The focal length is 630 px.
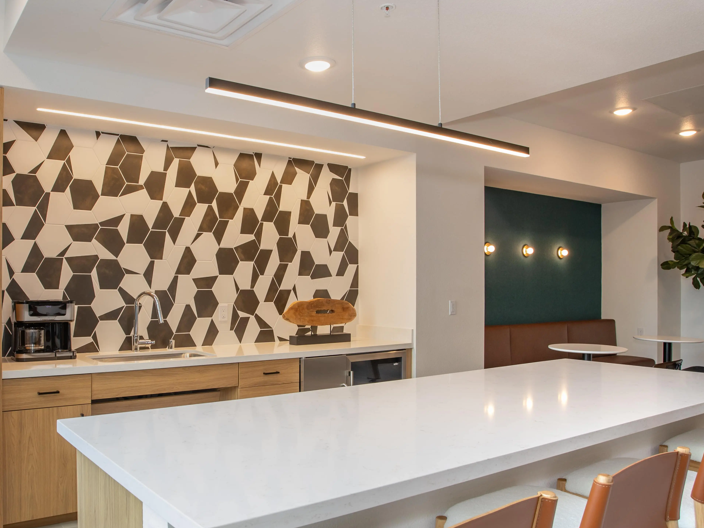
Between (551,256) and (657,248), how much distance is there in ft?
3.94

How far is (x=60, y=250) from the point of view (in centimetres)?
358

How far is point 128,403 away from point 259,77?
196 centimetres

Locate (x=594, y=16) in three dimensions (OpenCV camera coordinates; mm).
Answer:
(1016, -1052, 2932)

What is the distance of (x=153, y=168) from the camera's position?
4012 millimetres

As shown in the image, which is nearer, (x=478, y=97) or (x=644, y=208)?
(x=478, y=97)

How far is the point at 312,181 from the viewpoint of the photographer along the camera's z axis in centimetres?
490

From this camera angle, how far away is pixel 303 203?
4835 millimetres

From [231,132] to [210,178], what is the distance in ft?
1.50

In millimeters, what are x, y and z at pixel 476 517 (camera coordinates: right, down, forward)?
(206, 433, 1083)

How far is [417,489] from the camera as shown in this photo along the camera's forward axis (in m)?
1.39

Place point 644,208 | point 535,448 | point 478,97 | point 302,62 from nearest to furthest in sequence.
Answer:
point 535,448 < point 302,62 < point 478,97 < point 644,208

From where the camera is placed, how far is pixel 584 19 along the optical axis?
2959mm

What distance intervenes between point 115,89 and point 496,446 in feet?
8.90

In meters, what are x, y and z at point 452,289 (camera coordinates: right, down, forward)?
(0.75, 0.21, 4.99)

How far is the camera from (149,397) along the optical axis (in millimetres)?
3331

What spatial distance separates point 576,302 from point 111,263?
17.3ft

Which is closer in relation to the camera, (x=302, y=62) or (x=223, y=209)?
(x=302, y=62)

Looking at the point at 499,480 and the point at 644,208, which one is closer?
the point at 499,480

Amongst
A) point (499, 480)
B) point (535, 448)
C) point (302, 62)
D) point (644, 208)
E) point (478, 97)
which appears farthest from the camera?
point (644, 208)

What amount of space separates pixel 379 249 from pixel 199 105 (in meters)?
1.97

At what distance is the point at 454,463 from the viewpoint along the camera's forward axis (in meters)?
1.49

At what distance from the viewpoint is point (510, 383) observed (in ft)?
9.06
